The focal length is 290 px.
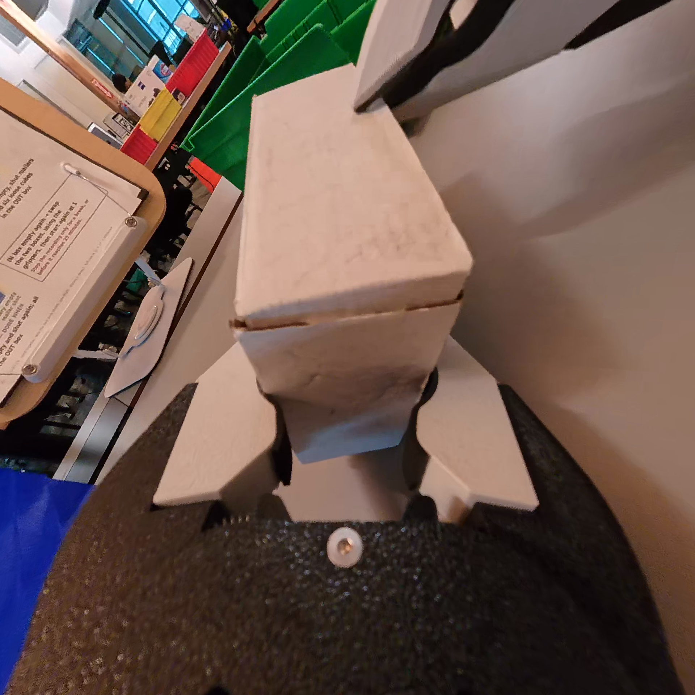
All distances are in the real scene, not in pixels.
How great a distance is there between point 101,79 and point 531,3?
7.794 meters

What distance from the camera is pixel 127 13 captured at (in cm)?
466.8

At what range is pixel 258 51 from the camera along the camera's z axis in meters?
0.425

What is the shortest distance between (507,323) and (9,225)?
484 millimetres

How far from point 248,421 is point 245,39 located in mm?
4100

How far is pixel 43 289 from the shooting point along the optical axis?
1.038 feet

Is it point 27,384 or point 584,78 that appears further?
point 27,384

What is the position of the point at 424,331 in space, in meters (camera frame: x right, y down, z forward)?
(0.019, -0.004, 0.072)

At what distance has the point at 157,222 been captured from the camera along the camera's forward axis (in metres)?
0.370

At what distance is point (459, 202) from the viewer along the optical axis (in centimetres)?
19.4

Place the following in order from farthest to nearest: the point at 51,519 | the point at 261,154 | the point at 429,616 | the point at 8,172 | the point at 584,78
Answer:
the point at 8,172 > the point at 51,519 > the point at 584,78 > the point at 261,154 > the point at 429,616

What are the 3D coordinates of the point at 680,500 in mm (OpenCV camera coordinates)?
(102, 47, 89)

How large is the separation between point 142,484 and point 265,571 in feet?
0.118

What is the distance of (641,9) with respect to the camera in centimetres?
8.8

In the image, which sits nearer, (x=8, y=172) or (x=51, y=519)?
(x=51, y=519)

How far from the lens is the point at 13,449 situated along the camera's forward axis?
571 mm

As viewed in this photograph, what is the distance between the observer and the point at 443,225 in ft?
0.221

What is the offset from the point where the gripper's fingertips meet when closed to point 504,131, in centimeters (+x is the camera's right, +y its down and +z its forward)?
(10.6, -13.1, 4.4)

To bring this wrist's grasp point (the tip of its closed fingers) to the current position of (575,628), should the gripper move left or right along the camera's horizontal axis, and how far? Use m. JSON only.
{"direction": "right", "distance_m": 0.032}

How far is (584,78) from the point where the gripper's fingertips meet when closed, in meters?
0.207

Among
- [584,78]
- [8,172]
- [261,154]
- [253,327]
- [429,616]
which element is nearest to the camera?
[429,616]

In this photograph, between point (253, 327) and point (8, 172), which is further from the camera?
point (8, 172)

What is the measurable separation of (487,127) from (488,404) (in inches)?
8.65

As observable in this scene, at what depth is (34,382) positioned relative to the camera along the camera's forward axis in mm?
314

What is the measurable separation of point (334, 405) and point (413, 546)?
5.1 cm

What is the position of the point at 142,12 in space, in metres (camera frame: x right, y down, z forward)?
(-3.316, -5.408, 4.707)

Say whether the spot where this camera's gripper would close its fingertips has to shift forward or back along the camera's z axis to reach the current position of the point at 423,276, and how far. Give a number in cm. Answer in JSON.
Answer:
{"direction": "back", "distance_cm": 9.3}
